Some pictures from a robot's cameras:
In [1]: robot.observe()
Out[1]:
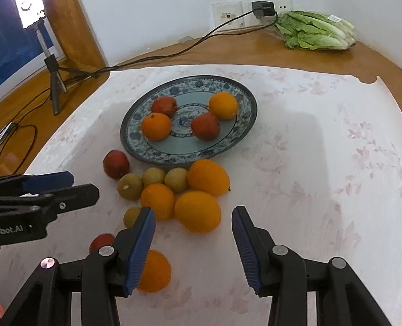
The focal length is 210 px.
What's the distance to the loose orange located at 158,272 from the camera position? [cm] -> 13.1
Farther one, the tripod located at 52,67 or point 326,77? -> tripod located at 52,67
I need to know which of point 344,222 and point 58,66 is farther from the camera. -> point 58,66
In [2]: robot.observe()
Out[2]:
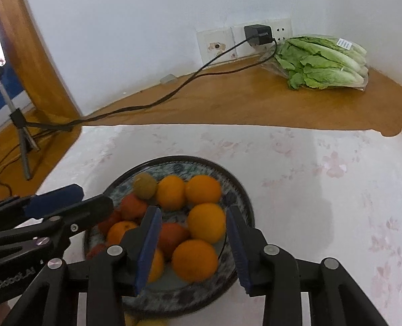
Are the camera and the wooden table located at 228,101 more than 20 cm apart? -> yes
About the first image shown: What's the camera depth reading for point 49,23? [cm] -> 34.4
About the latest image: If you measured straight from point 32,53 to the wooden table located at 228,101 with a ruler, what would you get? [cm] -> 43.6
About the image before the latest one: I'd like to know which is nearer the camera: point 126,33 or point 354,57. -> point 354,57
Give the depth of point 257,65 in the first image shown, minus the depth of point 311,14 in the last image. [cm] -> -5.9
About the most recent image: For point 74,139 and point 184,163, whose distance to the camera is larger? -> point 74,139
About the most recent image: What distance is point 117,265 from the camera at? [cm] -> 6.9
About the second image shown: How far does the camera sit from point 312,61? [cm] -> 31.1
